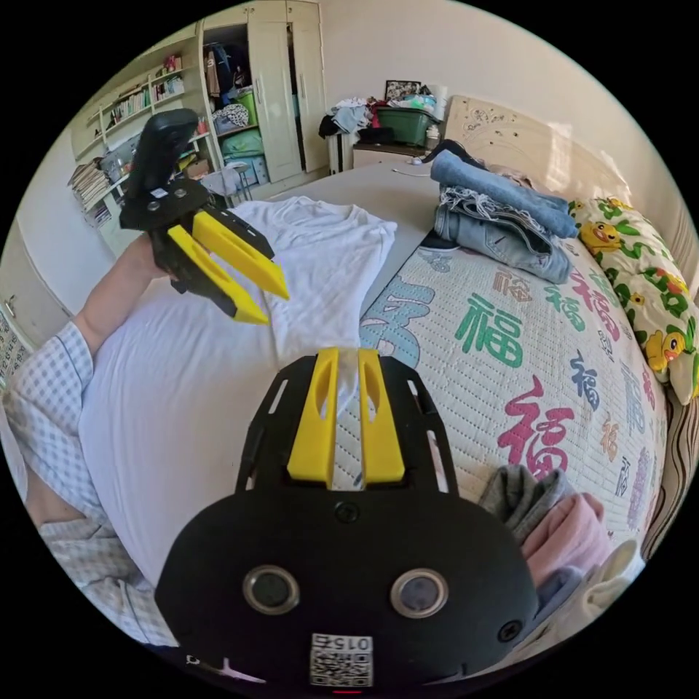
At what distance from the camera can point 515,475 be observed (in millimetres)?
152

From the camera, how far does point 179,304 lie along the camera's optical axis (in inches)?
12.33

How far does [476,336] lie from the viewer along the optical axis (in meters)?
0.271

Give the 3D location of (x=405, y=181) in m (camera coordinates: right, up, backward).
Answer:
(0.246, 0.714, -0.666)

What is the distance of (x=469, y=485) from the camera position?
0.573 feet

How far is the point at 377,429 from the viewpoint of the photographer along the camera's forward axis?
7.3 cm

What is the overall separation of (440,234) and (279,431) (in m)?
0.485

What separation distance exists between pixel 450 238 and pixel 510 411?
0.371 meters

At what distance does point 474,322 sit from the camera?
11.18 inches

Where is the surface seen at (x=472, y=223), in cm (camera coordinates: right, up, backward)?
(26.1, 26.9, -33.1)

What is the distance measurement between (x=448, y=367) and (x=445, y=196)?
331mm

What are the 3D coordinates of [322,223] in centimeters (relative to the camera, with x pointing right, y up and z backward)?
(-5.6, 30.3, -42.5)

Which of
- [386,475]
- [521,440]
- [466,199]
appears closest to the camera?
[386,475]

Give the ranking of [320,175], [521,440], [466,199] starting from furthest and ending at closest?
[320,175] > [466,199] > [521,440]

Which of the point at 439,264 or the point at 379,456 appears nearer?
the point at 379,456

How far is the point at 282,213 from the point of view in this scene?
18.47 inches

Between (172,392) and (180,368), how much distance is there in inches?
1.49

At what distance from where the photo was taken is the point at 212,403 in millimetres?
220

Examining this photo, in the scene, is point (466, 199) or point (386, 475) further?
point (466, 199)

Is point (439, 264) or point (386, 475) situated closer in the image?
point (386, 475)

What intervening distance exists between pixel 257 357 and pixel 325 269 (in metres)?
0.189

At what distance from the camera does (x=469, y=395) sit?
0.744 ft

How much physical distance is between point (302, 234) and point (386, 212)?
247mm
